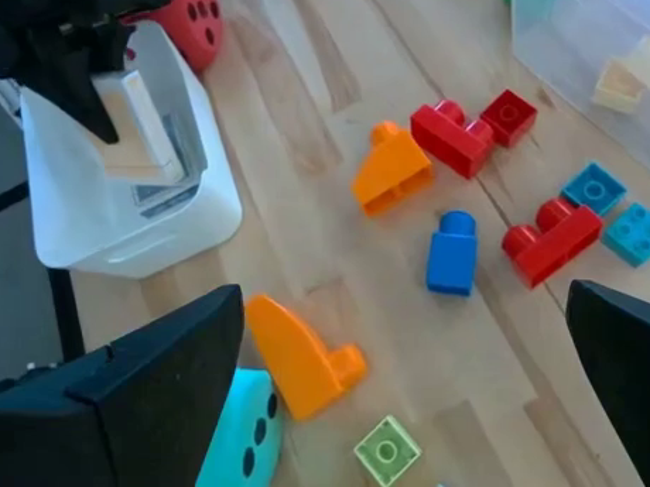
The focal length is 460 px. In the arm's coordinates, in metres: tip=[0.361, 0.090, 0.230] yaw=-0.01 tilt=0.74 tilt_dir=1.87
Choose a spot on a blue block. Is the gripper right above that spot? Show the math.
Blue block: at (635, 237)
Going straight down, the gripper lands at: (477, 366)
Offset right in the picture ≈ 0.114 m
Offset up in the picture ≈ 0.083 m
Picture right, in the arm's axes = (cos(yaw), sin(yaw)) = (cos(-0.01), sin(-0.01)) = (1.000, -0.010)
Picture up, in the arm's axes = (-sin(yaw), cos(yaw)) = (0.010, 1.000)
Move = offset right · picture right + offset up · picture up = 0.114 · (1.000, -0.010) + 0.083 · (0.010, 1.000) = (0.115, 0.082) m
Target = tip + move = (0.361, 0.090) + (0.115, 0.082) = (0.476, 0.172) m
Distance to move = √(0.115² + 0.082²) = 0.141 m
Lined up (within 0.02 m)? 0.141 ≥ 0.02, so no
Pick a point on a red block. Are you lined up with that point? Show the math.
Red block: at (458, 143)
Going straight down, the gripper lands at: (477, 366)
Offset right in the picture ≈ -0.001 m
Offset up in the picture ≈ 0.161 m
Picture right, in the arm's axes = (cos(yaw), sin(yaw)) = (cos(-0.01), sin(-0.01)) = (1.000, -0.010)
Picture up, in the arm's axes = (-sin(yaw), cos(yaw)) = (0.010, 1.000)
Move = offset right · picture right + offset up · picture up = -0.001 · (1.000, -0.010) + 0.161 · (0.010, 1.000) = (0.001, 0.161) m
Target = tip + move = (0.361, 0.090) + (0.001, 0.161) = (0.362, 0.251) m
Distance to move = √(0.001² + 0.161²) = 0.161 m
Lined up (within 0.02 m)? 0.161 ≥ 0.02, so no
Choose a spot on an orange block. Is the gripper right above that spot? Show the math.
Orange block: at (396, 171)
Going straight down, the gripper lands at: (477, 366)
Offset right in the picture ≈ -0.048 m
Offset up in the picture ≈ 0.143 m
Picture right, in the arm's axes = (cos(yaw), sin(yaw)) = (cos(-0.01), sin(-0.01)) = (1.000, -0.010)
Picture up, in the arm's axes = (-sin(yaw), cos(yaw)) = (0.010, 1.000)
Move = offset right · picture right + offset up · picture up = -0.048 · (1.000, -0.010) + 0.143 · (0.010, 1.000) = (-0.047, 0.143) m
Target = tip + move = (0.361, 0.090) + (-0.047, 0.143) = (0.314, 0.233) m
Distance to move = √((-0.047)² + 0.143²) = 0.151 m
Lined up (within 0.02 m)? 0.151 ≥ 0.02, so no
